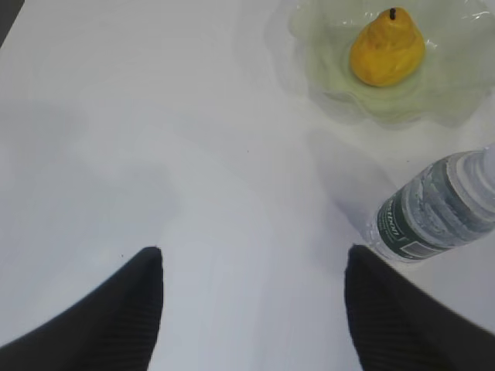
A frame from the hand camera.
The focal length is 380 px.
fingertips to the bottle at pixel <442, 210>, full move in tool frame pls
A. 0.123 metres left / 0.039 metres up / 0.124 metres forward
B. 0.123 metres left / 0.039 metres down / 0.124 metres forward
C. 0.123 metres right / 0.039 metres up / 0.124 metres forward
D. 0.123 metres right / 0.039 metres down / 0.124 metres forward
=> D. 0.123 metres right / 0.039 metres down / 0.124 metres forward
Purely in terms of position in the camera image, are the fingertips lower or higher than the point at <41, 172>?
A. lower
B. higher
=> A. lower
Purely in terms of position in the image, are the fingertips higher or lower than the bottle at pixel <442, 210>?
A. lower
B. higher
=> A. lower
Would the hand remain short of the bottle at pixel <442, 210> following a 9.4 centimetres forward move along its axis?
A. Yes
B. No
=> A. Yes
